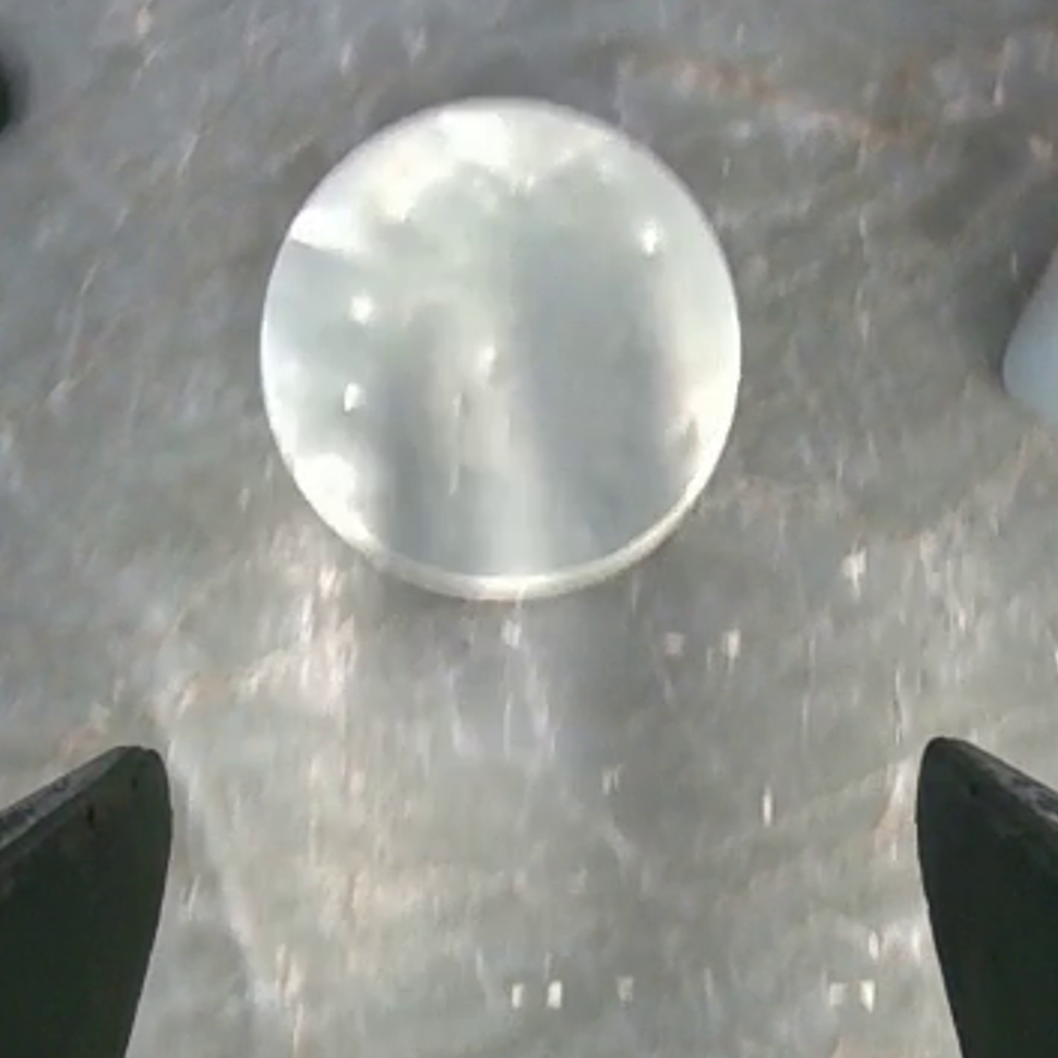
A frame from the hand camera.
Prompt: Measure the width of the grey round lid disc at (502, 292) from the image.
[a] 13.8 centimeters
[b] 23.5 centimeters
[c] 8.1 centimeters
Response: [c] 8.1 centimeters

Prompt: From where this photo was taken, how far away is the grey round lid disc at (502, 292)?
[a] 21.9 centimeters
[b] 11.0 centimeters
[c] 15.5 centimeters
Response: [a] 21.9 centimeters

